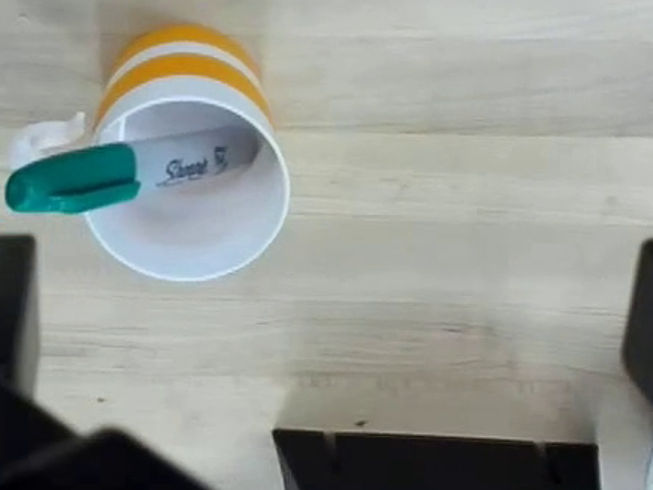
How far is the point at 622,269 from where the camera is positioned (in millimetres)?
519

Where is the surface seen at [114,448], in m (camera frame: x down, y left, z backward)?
(0.018, 0.019, -0.096)

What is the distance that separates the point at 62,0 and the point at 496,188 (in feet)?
0.660

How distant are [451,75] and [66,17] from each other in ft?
0.519

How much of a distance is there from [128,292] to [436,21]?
7.08 inches

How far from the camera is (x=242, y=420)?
21.31 inches

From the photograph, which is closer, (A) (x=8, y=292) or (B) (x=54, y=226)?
(A) (x=8, y=292)

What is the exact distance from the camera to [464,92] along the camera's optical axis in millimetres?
466

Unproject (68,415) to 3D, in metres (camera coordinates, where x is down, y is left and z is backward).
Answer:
(0.083, 0.125, -0.529)

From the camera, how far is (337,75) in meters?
0.455

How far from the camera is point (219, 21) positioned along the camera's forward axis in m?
0.437

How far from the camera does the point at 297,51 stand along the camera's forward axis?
448mm

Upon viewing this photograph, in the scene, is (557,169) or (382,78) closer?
(382,78)

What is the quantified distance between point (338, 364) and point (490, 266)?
83 mm

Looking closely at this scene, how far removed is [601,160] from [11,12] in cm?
25.4

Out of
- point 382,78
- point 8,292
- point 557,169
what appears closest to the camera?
point 8,292

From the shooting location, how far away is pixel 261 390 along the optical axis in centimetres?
53.3

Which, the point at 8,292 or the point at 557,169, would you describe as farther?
the point at 557,169

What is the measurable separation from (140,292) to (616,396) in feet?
0.754

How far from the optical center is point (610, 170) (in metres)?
0.493

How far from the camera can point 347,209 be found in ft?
1.601

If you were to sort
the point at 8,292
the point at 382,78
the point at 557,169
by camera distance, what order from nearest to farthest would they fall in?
the point at 8,292, the point at 382,78, the point at 557,169

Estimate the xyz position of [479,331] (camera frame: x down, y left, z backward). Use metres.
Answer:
(0.039, -0.068, -0.529)
